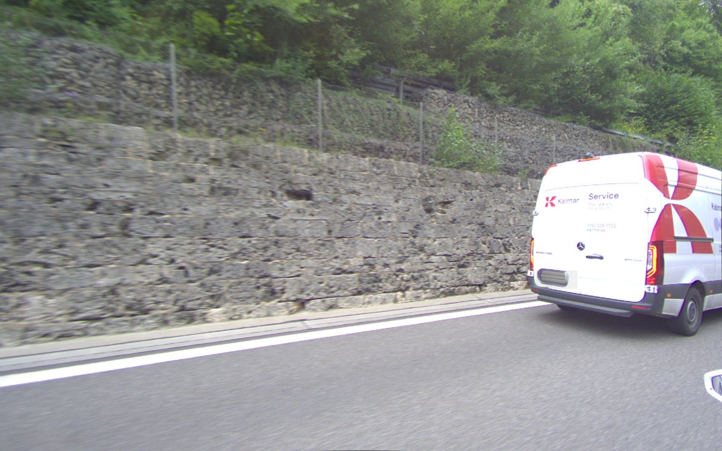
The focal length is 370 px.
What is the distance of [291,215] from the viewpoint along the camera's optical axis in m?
6.35

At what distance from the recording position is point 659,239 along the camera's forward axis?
193 inches

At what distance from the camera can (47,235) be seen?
4.63 m

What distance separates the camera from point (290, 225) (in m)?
6.33

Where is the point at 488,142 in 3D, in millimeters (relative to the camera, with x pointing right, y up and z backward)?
(3726, 2462, -11078)

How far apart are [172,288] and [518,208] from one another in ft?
16.4

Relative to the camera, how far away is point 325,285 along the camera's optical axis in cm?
636

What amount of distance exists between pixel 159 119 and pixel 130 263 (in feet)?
8.39

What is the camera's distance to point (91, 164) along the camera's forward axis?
5078 millimetres

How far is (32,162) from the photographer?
15.5 ft

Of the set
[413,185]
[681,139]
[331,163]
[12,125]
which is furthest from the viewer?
[681,139]

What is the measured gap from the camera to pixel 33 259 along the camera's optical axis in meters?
4.56

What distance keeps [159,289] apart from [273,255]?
1.69 metres

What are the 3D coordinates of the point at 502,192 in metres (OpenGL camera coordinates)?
(2.07, 0.51, -5.53)

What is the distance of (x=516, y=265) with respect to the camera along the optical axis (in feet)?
17.3

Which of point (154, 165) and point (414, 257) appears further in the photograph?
point (414, 257)

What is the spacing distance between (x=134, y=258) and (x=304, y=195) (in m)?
2.88

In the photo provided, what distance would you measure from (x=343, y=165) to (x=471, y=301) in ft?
11.6

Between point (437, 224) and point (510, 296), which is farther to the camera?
point (437, 224)

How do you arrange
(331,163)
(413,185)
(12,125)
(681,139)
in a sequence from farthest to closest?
(681,139) → (413,185) → (331,163) → (12,125)

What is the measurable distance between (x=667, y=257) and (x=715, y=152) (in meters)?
20.8

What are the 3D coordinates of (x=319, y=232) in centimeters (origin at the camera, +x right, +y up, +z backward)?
(-78, -6, -655)

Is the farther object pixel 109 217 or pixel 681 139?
pixel 681 139
